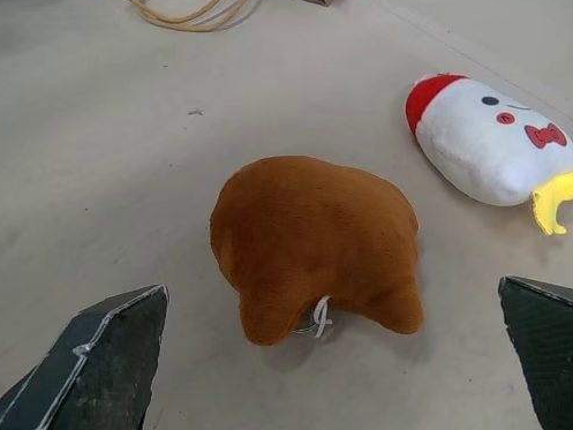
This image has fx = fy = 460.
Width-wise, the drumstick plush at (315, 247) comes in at 8.8 centimeters.
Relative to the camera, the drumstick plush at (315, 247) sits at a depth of 18.0 centimeters.
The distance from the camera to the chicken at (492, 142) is 22.6 centimeters.
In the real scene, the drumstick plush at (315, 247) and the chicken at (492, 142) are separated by 11.5 centimeters, point to point.
